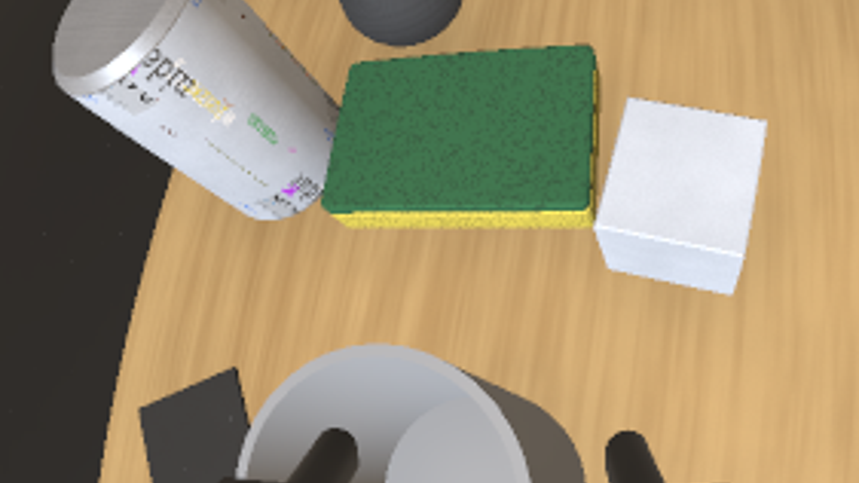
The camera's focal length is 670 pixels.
Tell me the sideways distance I'd have to cover to line up with the tile at x=194, y=441. [centimeters] Leave out the unit. Count right as positive. -13.0
how far is the block at x=680, y=194 away from the gripper tips
[centimeters] Leave out the unit. 9.6
If the end effector should aim straight at the can, what in-plane move is needed (centimeters)? Leave out the unit. Positive means right and down. -9.3, -10.4
